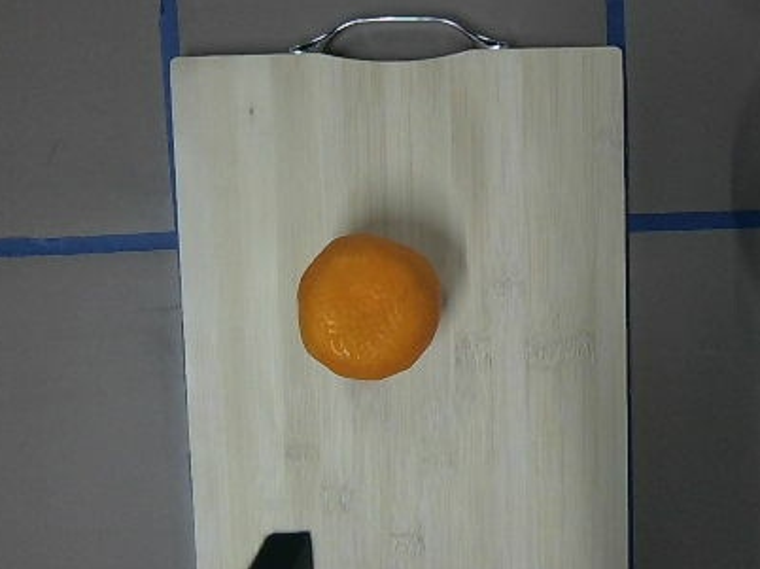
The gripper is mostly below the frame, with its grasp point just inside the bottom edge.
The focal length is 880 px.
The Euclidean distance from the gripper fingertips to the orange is 26.3 cm.
